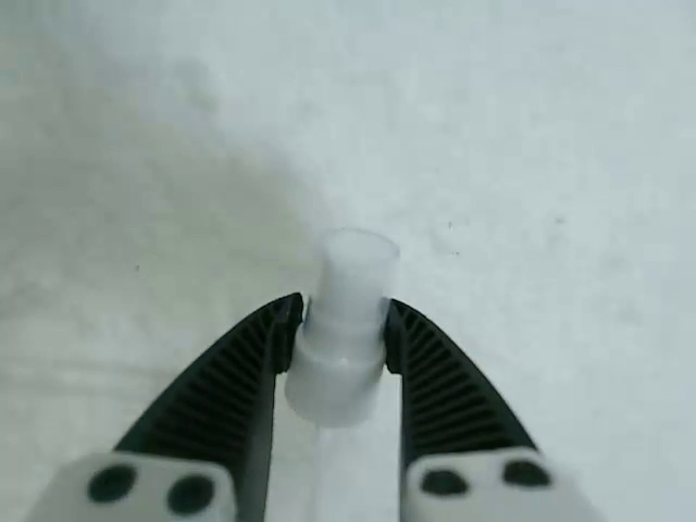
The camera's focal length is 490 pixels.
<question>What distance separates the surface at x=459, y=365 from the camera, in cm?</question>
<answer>10.5 cm.</answer>
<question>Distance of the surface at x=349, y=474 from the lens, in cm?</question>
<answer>18.3 cm.</answer>
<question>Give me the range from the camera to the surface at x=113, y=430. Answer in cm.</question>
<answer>17.6 cm.</answer>
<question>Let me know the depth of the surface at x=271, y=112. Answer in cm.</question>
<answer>13.9 cm.</answer>
